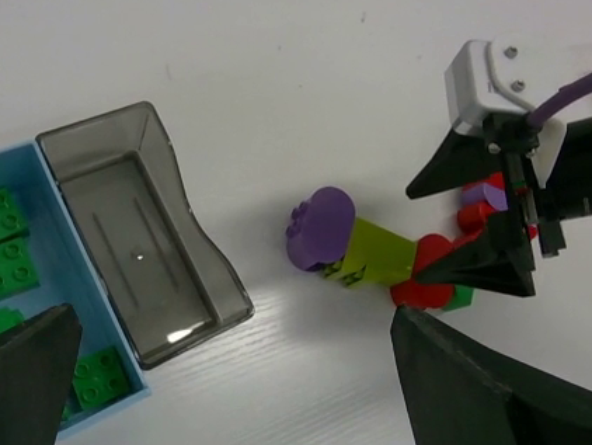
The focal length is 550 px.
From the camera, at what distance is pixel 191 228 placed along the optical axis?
41.1 cm

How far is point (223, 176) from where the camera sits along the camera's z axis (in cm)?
43.8

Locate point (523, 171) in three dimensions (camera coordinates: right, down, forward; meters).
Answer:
(0.120, -0.026, 0.300)

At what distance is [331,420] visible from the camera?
406mm

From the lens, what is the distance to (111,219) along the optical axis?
1.289 ft

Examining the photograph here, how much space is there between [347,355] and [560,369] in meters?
0.210

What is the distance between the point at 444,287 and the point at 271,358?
148mm

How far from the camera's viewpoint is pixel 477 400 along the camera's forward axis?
0.094 m

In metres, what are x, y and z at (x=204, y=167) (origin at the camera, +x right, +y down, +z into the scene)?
(-0.073, -0.043, 0.434)

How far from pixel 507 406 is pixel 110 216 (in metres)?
0.354

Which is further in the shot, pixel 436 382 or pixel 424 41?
pixel 424 41

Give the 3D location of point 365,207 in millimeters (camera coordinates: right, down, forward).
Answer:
(59, -13, 477)

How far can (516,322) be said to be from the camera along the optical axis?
49.7cm

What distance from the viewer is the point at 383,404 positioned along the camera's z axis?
425 millimetres

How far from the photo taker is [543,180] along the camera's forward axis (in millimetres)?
302

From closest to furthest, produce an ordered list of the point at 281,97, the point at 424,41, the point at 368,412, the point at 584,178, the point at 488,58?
the point at 488,58 → the point at 584,178 → the point at 368,412 → the point at 281,97 → the point at 424,41

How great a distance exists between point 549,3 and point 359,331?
0.463m

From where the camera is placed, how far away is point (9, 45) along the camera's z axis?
1.331 feet

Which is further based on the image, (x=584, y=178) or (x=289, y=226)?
(x=289, y=226)

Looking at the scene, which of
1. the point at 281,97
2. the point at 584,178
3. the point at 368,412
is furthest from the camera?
the point at 281,97

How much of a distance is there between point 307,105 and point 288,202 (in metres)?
0.095

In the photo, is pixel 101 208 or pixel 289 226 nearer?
pixel 101 208

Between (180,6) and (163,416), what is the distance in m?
0.335
